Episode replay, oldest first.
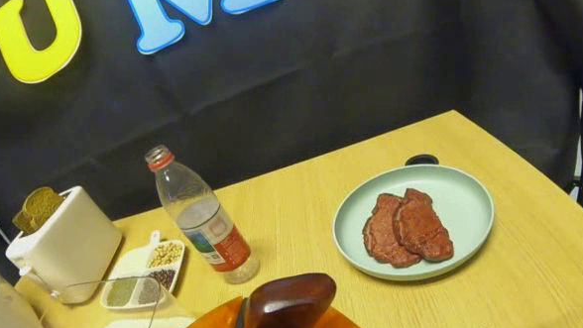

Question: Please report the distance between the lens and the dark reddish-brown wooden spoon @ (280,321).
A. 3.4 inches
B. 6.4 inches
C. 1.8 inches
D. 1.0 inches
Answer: A. 3.4 inches

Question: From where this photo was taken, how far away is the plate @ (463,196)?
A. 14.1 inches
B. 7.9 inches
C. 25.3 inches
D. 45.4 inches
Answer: A. 14.1 inches

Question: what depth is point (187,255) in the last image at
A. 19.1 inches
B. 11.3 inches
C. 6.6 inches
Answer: A. 19.1 inches

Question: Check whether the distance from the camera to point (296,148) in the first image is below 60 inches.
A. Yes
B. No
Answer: A. Yes

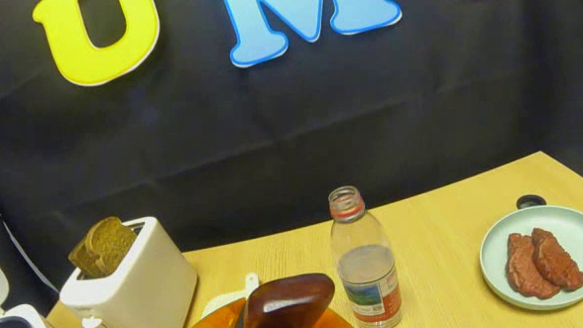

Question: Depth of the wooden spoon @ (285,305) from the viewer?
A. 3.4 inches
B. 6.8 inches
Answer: A. 3.4 inches

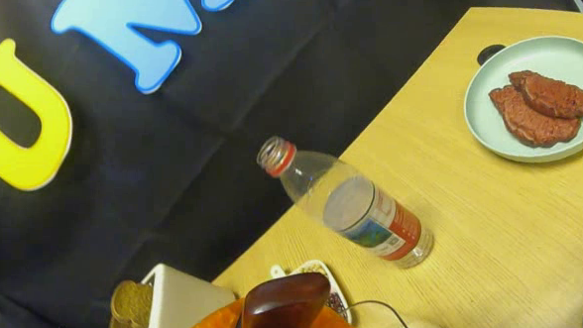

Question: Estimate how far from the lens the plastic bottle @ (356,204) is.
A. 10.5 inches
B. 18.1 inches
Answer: A. 10.5 inches

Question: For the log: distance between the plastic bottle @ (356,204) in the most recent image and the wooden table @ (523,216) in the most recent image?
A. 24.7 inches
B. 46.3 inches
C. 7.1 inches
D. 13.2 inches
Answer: C. 7.1 inches

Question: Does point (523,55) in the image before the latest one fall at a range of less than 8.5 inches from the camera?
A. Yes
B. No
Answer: B. No

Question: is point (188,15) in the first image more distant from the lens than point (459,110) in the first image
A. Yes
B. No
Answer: B. No

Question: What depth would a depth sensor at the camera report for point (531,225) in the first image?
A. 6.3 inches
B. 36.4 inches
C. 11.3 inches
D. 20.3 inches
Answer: C. 11.3 inches

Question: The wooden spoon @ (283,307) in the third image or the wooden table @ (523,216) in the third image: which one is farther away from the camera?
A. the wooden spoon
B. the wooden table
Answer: B. the wooden table

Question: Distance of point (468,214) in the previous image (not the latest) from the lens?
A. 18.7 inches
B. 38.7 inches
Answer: A. 18.7 inches

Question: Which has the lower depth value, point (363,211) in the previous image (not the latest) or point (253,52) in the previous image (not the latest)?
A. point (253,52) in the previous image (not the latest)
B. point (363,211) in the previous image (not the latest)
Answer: B. point (363,211) in the previous image (not the latest)

